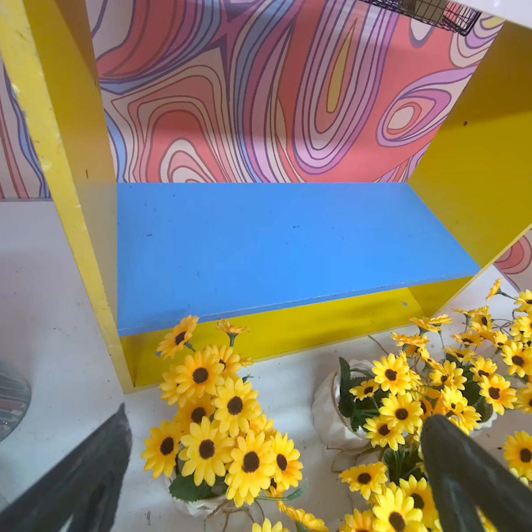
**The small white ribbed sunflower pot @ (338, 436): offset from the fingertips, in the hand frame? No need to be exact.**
78 millimeters to the right, then 248 millimeters down, then 167 millimeters forward

